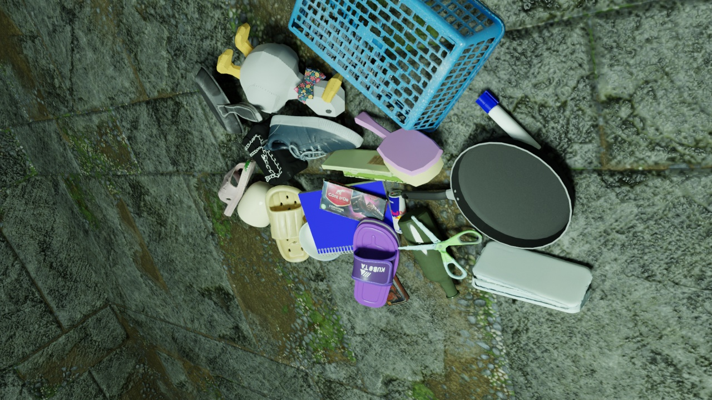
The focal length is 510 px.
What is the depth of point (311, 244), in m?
1.243
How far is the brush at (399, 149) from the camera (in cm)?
99.4
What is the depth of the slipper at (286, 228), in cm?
131.8
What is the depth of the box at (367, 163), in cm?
108.5
